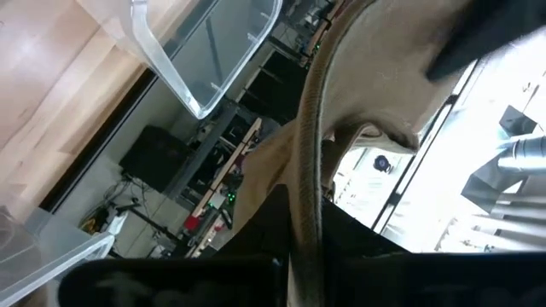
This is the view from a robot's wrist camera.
is the point at (x=403, y=184) further away than 6.9 meters from cam -> No.
I want the one farther from the camera, the point at (x=116, y=182) or the point at (x=31, y=75). -> The point at (x=116, y=182).
depth of the point at (x=109, y=182)
(in meters) -> About 2.75 meters.
Distance of the point at (x=521, y=193) from the lens, in meters? -> About 2.25 meters.
Estimate the distance that separates the point at (x=31, y=75) and the point at (x=521, y=193). (in meters) -> About 3.06 meters.
Depth to the point at (x=482, y=122), please. (in meters) -> About 2.84 meters.
How distant is the point at (x=403, y=184) from the point at (x=245, y=147), in meters? -> About 1.76 meters.
What's the range from the camera to the point at (x=245, y=147), in meters? -> About 3.16 meters.
